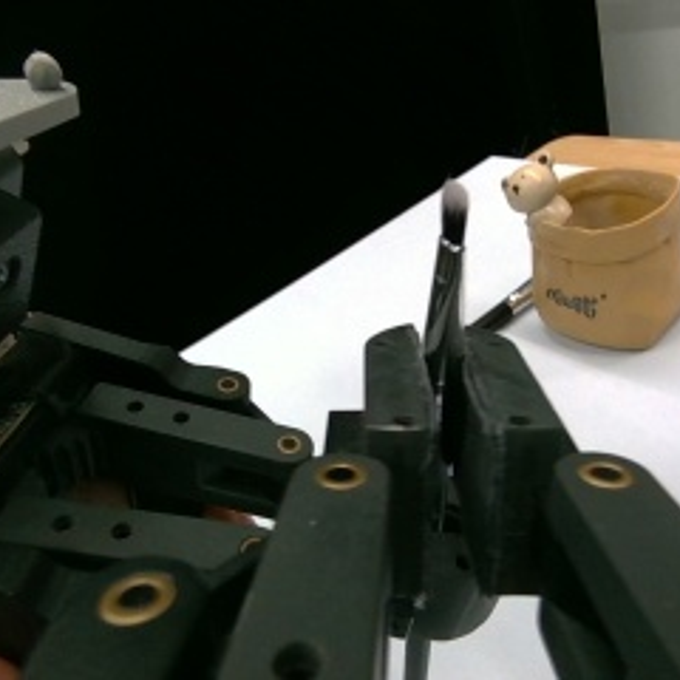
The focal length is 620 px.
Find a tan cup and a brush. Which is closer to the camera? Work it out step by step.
Tan cup: at (610, 259), depth ≈ 30.0 cm
Brush: at (443, 327), depth ≈ 10.5 cm
Compare the depths: 10.5 < 30.0
Answer: brush
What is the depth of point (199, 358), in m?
0.495
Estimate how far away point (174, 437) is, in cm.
12.9
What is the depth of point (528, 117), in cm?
145.6
